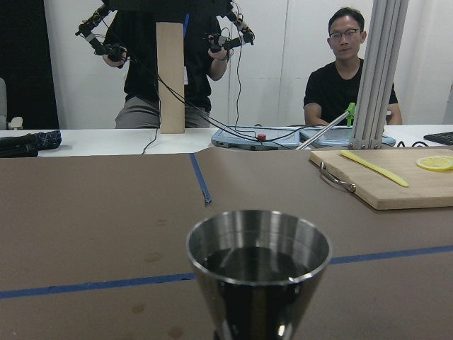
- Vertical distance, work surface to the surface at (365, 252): 0.000 metres.
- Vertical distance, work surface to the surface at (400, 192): 0.020 metres.
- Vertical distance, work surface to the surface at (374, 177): 0.020 metres.
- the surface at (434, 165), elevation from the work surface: 0.025 metres.
